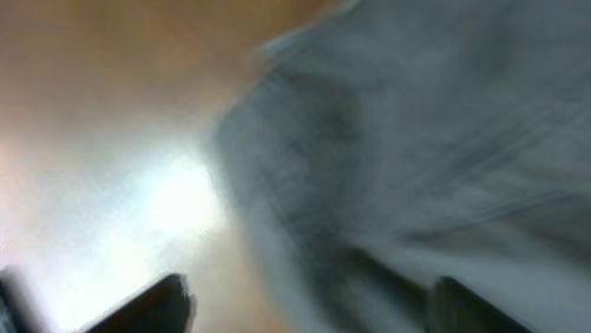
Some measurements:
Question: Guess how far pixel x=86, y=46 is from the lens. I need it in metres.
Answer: approximately 0.311 metres

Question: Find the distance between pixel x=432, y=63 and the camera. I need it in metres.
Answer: approximately 0.179 metres

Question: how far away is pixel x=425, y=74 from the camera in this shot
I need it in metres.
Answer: approximately 0.181 metres

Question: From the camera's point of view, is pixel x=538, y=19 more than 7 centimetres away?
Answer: yep

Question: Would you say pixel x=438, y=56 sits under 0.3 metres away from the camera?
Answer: yep

